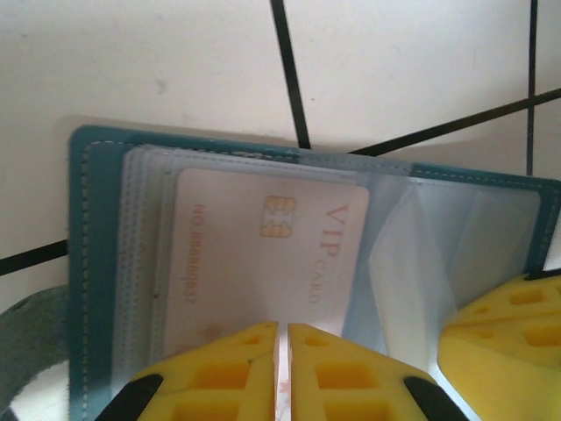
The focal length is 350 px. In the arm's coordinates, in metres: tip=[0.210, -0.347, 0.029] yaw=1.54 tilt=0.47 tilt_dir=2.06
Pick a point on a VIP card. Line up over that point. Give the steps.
VIP card: at (254, 254)
Going straight down, the gripper lands at: (272, 323)
Error right in the image ≈ -0.005 m
Error up in the image ≈ 0.022 m
Image right, in the arm's axes = (cos(yaw), sin(yaw)) = (cos(1.54), sin(1.54)) = (0.031, 1.000)
Image up, in the arm's axes = (-sin(yaw), cos(yaw)) = (-1.000, 0.031)
Move = error right × image right + error up × image up = -0.005 × (0.031, 1.000) + 0.022 × (-1.000, 0.031) = (-0.022, -0.004) m
Target = tip + move = (0.210, -0.347) + (-0.022, -0.004) = (0.188, -0.351) m
Length of the move = √((-0.022)² + (-0.004)²) = 0.022 m
Lined up to begin with (within 0.02 m)? 0.022 ≥ 0.02, so no
